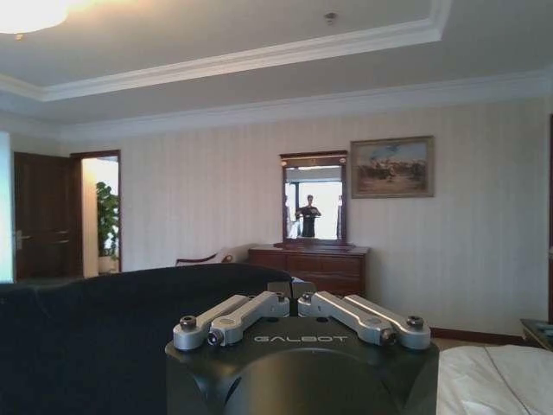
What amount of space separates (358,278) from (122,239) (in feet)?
10.376

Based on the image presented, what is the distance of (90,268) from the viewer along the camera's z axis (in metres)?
5.108

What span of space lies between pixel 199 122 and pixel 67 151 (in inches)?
86.99

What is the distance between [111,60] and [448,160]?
3.234 metres

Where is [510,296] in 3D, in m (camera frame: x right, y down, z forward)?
(2.183, 0.797, 3.081)

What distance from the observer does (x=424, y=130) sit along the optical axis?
3.309 meters

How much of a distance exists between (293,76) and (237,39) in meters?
0.653

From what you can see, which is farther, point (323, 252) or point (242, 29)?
point (323, 252)

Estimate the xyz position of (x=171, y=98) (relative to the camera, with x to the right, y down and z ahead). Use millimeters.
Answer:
(-1083, -1194, 3618)

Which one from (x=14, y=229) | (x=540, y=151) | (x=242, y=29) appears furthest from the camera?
(x=14, y=229)

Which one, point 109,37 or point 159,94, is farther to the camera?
point 159,94

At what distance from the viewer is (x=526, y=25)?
2231mm

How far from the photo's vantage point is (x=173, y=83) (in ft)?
10.394

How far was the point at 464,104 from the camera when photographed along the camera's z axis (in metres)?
3.189

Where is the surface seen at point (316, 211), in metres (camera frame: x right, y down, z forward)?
(0.473, 0.020, 3.647)

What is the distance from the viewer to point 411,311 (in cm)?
327.1

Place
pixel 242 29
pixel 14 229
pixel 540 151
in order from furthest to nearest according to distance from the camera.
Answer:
pixel 14 229 → pixel 540 151 → pixel 242 29

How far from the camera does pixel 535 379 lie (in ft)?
4.005

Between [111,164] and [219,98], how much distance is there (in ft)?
6.756

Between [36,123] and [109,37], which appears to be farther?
[36,123]

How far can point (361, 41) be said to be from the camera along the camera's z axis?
8.385 ft

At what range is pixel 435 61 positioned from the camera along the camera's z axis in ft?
9.044

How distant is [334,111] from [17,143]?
160.11 inches
